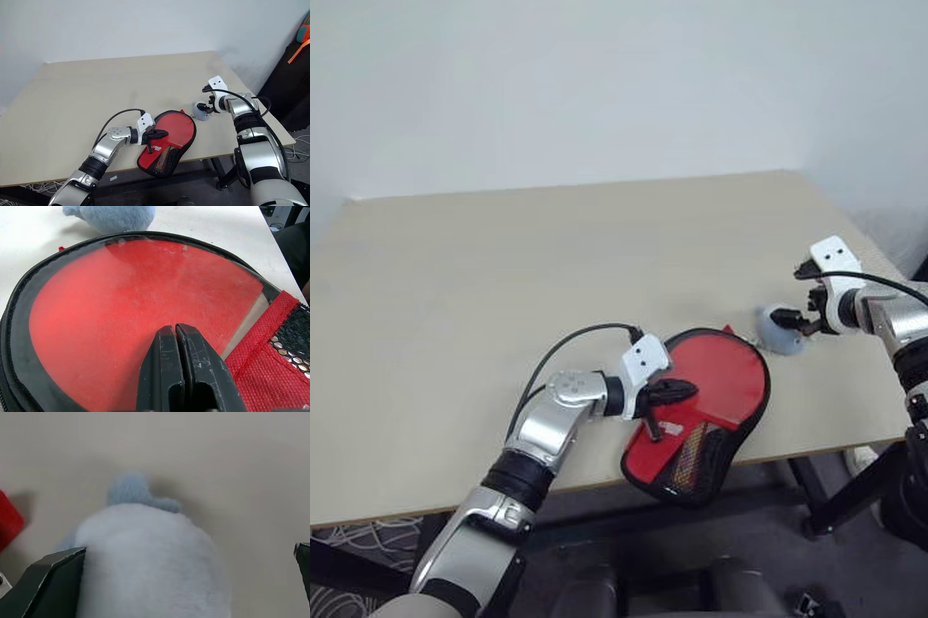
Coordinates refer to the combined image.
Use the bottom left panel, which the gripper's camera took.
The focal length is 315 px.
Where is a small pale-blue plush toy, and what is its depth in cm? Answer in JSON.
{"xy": [148, 595], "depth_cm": 8.9}
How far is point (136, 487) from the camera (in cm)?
11.9
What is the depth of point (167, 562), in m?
0.094
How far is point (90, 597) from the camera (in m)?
0.090
